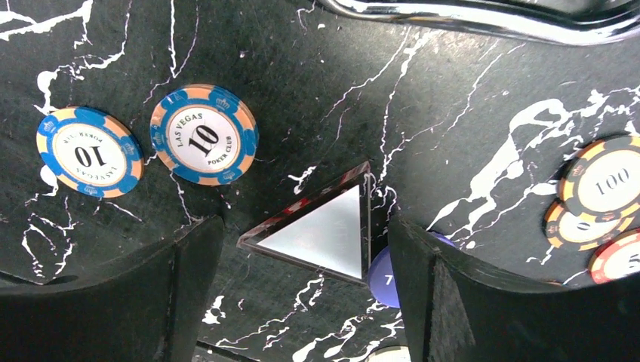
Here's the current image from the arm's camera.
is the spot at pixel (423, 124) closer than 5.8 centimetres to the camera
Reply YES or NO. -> NO
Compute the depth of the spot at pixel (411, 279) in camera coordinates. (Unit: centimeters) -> 10.8 centimetres
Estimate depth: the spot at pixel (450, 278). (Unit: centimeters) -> 7.7 centimetres
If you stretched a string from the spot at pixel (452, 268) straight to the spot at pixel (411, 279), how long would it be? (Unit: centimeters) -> 2.7 centimetres
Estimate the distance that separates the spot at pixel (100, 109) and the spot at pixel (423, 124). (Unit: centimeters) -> 12.5 centimetres
